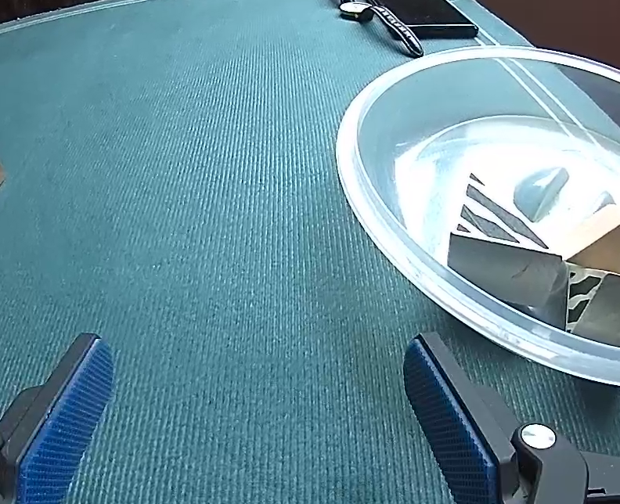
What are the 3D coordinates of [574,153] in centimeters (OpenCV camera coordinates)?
(15.3, -5.2, 24.3)

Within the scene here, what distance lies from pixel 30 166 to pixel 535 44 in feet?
2.238

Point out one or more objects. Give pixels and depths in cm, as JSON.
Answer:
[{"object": "grey striped wedge", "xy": [494, 217], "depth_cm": 16.5}, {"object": "phone", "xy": [416, 5], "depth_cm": 39.3}]

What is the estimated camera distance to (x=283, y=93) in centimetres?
29.8

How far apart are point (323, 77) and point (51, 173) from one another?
0.188 m

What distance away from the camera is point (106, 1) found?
498mm

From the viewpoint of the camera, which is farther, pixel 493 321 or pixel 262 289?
pixel 262 289

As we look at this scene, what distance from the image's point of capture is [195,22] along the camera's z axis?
0.412 m

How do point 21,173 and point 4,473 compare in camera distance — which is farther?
point 21,173

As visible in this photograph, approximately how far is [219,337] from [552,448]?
125 mm

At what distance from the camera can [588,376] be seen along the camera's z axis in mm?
117

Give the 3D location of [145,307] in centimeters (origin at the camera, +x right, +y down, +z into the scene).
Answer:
(-6.5, 2.3, 18.2)

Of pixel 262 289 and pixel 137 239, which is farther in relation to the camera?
pixel 137 239

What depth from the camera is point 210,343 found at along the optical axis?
0.171 meters

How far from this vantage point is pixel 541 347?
0.123 metres

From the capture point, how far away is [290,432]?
0.147m

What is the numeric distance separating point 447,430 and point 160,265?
145 millimetres

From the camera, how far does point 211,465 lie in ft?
0.456
